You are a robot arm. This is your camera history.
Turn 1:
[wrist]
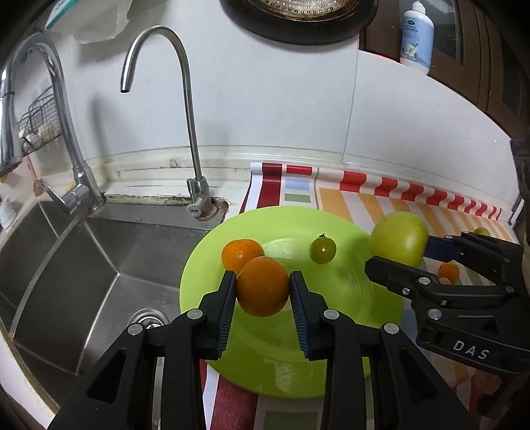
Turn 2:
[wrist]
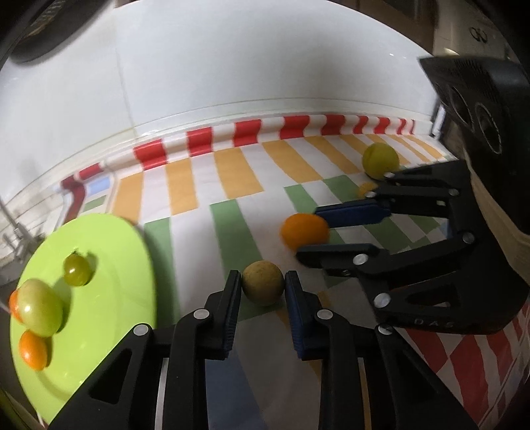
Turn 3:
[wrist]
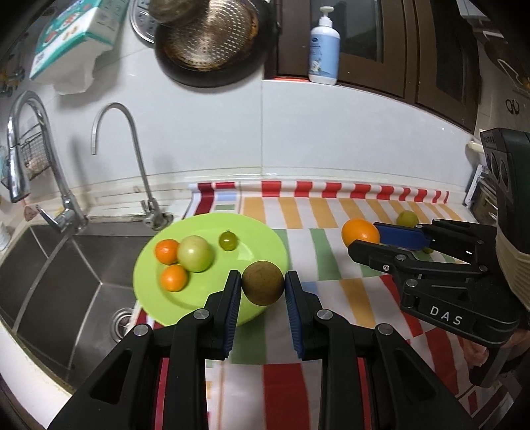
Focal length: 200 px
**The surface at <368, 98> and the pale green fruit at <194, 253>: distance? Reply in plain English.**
The distance of the surface at <368, 98> from the pale green fruit at <194, 253> is about 430 mm.

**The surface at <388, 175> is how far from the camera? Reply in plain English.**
From the lens, the surface at <388, 175> is about 425 mm away.

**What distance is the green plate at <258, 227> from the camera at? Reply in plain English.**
In camera coordinates, the green plate at <258, 227> has a depth of 325 mm.

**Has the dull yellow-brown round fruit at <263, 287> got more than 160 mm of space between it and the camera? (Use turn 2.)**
no

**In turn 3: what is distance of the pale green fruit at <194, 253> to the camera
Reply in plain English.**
The camera sees the pale green fruit at <194, 253> at a depth of 248 mm.

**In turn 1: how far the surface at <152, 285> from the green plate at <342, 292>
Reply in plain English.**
Taking depth into account, the surface at <152, 285> and the green plate at <342, 292> are 420 mm apart.

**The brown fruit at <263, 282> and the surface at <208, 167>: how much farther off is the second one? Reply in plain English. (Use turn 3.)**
The surface at <208, 167> is farther from the camera than the brown fruit at <263, 282> by 302 mm.

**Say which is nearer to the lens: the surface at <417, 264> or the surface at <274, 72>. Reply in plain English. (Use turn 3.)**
Of the surface at <417, 264> and the surface at <274, 72>, the one in front from the camera's view is the surface at <417, 264>.

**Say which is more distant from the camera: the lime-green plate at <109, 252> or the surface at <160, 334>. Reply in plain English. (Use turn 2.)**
Of the lime-green plate at <109, 252> and the surface at <160, 334>, the one sitting further away is the lime-green plate at <109, 252>.

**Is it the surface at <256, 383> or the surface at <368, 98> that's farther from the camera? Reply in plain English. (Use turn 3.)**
Of the surface at <256, 383> and the surface at <368, 98>, the more remote from the camera is the surface at <368, 98>.

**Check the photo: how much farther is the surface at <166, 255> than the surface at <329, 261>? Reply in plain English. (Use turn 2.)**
The surface at <166, 255> is more remote from the camera than the surface at <329, 261> by 39 mm.

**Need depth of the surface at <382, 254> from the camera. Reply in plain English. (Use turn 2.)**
The surface at <382, 254> has a depth from the camera of 91 mm.

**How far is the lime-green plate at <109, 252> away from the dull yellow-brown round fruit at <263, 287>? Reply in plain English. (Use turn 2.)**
The distance of the lime-green plate at <109, 252> from the dull yellow-brown round fruit at <263, 287> is about 136 mm.

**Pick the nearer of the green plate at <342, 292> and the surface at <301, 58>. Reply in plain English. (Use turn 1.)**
Weighing the green plate at <342, 292> against the surface at <301, 58> for camera distance, the nearer is the green plate at <342, 292>.

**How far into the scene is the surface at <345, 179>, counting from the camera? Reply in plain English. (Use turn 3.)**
In camera coordinates, the surface at <345, 179> has a depth of 429 mm.

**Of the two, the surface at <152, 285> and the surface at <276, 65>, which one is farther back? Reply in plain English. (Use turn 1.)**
Of the surface at <152, 285> and the surface at <276, 65>, the one farther from the camera is the surface at <152, 285>.

